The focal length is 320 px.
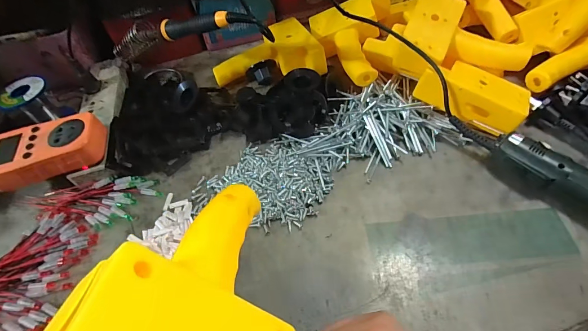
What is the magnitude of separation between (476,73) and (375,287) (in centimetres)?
29.1

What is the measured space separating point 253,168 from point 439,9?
12.39 inches

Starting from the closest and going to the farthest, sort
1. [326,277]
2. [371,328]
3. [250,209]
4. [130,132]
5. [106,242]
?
[371,328] < [250,209] < [326,277] < [106,242] < [130,132]

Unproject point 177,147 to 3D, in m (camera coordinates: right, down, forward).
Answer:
(-0.150, -0.023, 0.416)

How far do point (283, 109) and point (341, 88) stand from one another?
3.74 inches

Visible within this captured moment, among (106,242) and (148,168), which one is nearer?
(106,242)

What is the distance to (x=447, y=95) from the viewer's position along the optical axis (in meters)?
0.383

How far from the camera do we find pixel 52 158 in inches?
13.97

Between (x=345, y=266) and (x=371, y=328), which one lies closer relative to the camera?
(x=371, y=328)

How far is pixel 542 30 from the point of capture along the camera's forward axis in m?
0.426

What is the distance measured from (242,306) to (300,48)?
0.383m

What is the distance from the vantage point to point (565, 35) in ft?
1.322

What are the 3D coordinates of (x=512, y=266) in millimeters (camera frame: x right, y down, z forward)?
(217, 100, 315)

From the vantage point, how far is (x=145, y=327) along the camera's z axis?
0.385 feet

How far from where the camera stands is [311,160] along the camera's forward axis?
396 millimetres

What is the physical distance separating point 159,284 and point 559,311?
349 millimetres

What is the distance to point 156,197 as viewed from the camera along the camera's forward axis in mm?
387

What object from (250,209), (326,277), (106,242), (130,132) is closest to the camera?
(250,209)

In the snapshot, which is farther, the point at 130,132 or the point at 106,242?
the point at 130,132

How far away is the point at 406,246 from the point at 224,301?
9.19 inches

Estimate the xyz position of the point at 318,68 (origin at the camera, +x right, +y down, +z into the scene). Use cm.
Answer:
(3.4, -13.6, 45.1)

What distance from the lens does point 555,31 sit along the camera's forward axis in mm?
410

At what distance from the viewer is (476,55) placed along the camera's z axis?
408 millimetres
